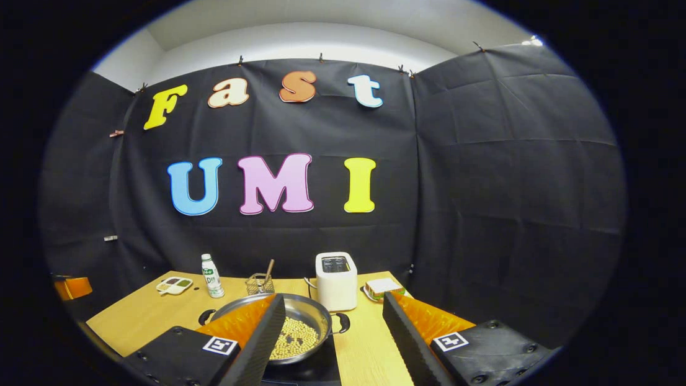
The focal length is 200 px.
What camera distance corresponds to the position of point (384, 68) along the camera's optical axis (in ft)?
3.763

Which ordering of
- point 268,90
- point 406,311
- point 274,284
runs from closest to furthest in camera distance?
point 406,311 < point 274,284 < point 268,90

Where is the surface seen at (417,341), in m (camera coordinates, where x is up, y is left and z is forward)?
(-0.078, -0.037, 0.064)

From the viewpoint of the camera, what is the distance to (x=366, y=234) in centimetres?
103.4

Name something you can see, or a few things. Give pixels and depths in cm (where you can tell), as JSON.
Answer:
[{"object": "wooden stick", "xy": [270, 267], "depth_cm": 67.5}, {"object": "plate", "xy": [366, 294], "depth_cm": 62.7}, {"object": "light wooden table", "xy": [138, 314]}]

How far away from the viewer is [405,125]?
112.1 centimetres

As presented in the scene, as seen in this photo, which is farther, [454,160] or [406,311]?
[454,160]

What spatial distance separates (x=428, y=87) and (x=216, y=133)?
1.311m

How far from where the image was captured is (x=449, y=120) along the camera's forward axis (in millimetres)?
917

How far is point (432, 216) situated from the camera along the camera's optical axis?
1003 mm

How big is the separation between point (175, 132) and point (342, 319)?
48.42 inches

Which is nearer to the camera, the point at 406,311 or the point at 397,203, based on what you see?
the point at 406,311

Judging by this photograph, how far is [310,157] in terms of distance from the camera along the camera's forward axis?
97.5cm

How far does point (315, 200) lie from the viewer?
978 millimetres

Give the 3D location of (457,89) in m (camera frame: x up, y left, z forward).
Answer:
(0.687, -0.662, 0.854)

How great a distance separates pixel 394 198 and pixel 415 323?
1.024 metres

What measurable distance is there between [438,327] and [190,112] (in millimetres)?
1297

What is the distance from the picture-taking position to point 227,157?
2.883 ft
